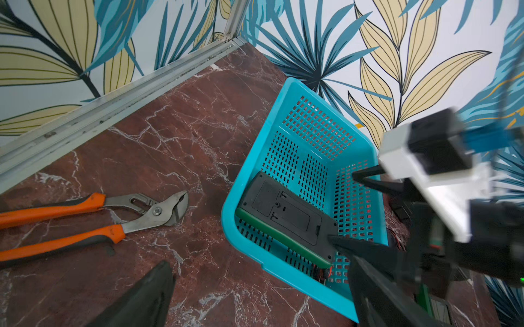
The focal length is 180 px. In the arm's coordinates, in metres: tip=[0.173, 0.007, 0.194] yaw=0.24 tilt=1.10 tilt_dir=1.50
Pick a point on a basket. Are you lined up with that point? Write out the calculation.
Basket: pixel (308, 149)
Going straight down, the gripper lands at: (185, 275)
Gap right in the picture ~ 0.248 m
Gap up in the picture ~ 0.267 m
Picture right, in the arm's axes = (cos(yaw), sin(yaw)) = (cos(0.24), sin(0.24)) = (0.971, 0.238)
Picture up, in the arm's axes = (-sin(yaw), cos(yaw)) = (-0.238, 0.971)
Move = gap right * picture right + gap up * picture up = 0.248 * (0.971, 0.238) + 0.267 * (-0.238, 0.971) = (0.177, 0.318) m
New position = tip + move = (0.173, 0.007) + (0.177, 0.318) = (0.350, 0.325) m
Length of the move = sqrt(0.177**2 + 0.318**2) = 0.364 m
Lined up (within 0.02 m)? 0.364 >= 0.02, so no
